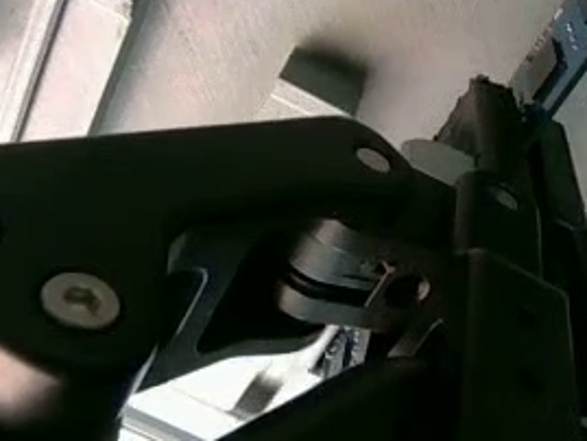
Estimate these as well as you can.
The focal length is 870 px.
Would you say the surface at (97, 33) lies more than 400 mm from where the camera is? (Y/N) N.
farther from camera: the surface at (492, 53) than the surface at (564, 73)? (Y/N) Y.
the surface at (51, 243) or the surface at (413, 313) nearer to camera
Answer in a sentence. Between the surface at (51, 243) and the surface at (413, 313), the one more in the foreground is the surface at (51, 243).
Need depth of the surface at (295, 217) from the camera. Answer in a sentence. The distance from the camera to the surface at (295, 217) is 107 mm.
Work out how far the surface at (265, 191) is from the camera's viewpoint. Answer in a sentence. The surface at (265, 191) has a depth from the camera of 103 mm.
